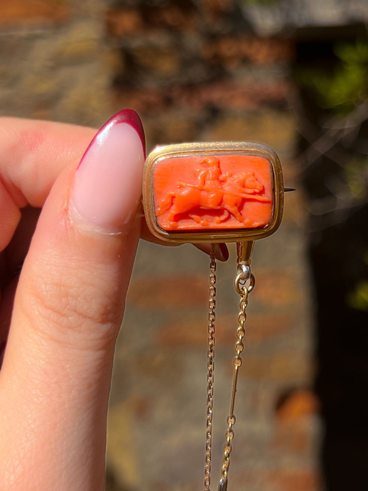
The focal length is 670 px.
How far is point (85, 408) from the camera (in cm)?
11.9
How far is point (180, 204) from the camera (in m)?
0.114
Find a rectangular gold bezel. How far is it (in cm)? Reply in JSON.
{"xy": [213, 151], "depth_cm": 11.4}
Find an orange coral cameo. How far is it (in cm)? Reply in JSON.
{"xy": [213, 192], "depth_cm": 11.3}
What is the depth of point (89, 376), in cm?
11.9
